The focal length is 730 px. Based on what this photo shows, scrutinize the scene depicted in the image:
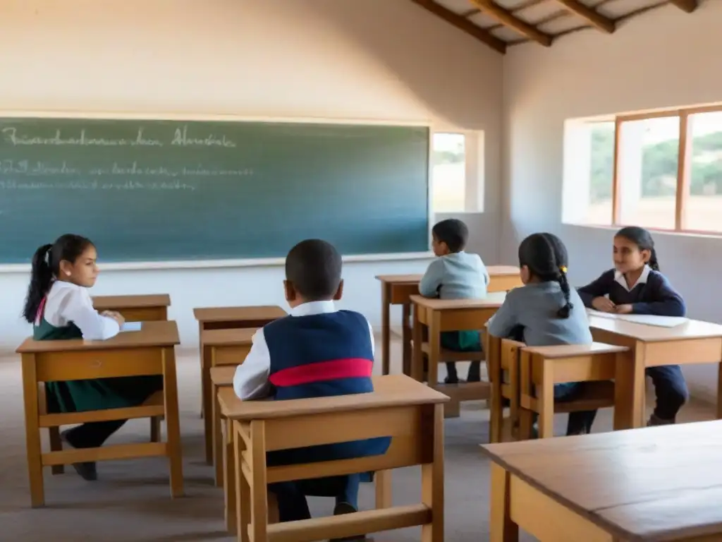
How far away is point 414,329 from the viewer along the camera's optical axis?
438 cm

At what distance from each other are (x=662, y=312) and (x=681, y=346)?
0.52m

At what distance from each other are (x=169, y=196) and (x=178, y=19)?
142 centimetres

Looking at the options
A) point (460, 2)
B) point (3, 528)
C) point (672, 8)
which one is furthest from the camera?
point (460, 2)

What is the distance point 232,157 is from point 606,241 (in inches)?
120

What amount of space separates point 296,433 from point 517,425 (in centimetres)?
158

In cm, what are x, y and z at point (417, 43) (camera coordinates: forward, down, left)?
(649, -203, -51)

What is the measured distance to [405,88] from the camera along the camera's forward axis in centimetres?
650

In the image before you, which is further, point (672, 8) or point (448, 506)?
point (672, 8)

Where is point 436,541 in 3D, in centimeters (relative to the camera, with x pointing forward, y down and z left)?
(219, 81, -23)

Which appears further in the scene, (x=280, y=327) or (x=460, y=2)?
(x=460, y=2)

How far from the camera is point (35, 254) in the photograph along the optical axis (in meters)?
3.04

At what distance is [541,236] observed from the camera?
3111 millimetres

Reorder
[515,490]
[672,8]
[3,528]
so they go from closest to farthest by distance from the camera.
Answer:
[515,490] → [3,528] → [672,8]

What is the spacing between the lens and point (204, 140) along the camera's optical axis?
5.92 metres

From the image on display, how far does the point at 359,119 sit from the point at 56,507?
4.25 m

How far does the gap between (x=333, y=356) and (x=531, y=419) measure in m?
1.45

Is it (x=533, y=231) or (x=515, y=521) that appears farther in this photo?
(x=533, y=231)

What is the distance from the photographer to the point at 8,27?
548cm

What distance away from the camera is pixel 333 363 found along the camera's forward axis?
2.09 meters

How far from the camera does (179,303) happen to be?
6.02 metres

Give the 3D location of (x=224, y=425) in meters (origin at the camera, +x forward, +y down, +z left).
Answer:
(2.81, 0.60, 0.53)

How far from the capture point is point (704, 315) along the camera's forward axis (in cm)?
453
